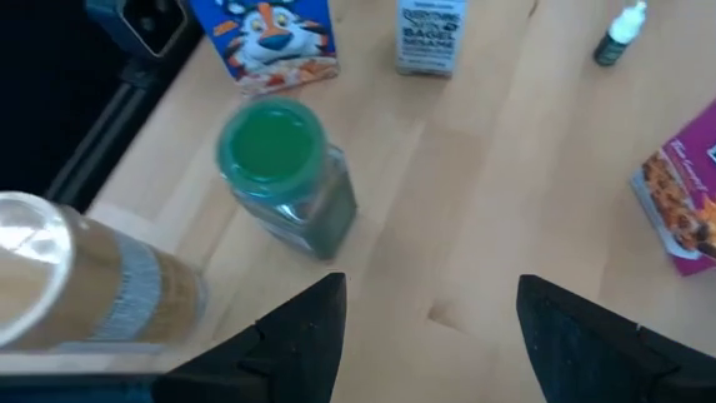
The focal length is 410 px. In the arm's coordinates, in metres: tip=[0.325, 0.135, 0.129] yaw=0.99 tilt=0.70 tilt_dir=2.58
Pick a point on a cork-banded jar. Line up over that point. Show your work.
Cork-banded jar: pixel (86, 294)
Going straight down, the gripper lands at: (418, 334)
Error right in the picture ~ -0.128 m
Error up in the picture ~ 0.006 m
Picture right, in the arm's axes = (cos(yaw), sin(yaw)) = (cos(0.99), sin(0.99)) = (0.549, 0.836)
Picture up, in the arm's axes = (-sin(yaw), cos(yaw)) = (-0.836, 0.549)
Move = error right * picture right + error up * picture up = -0.128 * (0.549, 0.836) + 0.006 * (-0.836, 0.549) = (-0.075, -0.104) m
New position = tip + move = (0.325, 0.135) + (-0.075, -0.104) = (0.250, 0.031) m
Distance to move = sqrt((-0.075)**2 + (-0.104)**2) = 0.128 m
Already lined up (within 0.02 m)? 0.128 >= 0.02, so no
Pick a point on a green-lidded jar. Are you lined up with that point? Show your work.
Green-lidded jar: pixel (288, 175)
Going straight down, the gripper lands at: (418, 334)
Error right in the picture ~ -0.054 m
Error up in the picture ~ 0.052 m
Picture right, in the arm's axes = (cos(yaw), sin(yaw)) = (cos(0.99), sin(0.99)) = (0.549, 0.836)
Picture up, in the arm's axes = (-sin(yaw), cos(yaw)) = (-0.836, 0.549)
Move = error right * picture right + error up * picture up = -0.054 * (0.549, 0.836) + 0.052 * (-0.836, 0.549) = (-0.073, -0.017) m
New position = tip + move = (0.325, 0.135) + (-0.073, -0.017) = (0.252, 0.118) m
Distance to move = sqrt((-0.073)**2 + (-0.017)**2) = 0.075 m
Lined up (within 0.02 m)? 0.075 >= 0.02, so no
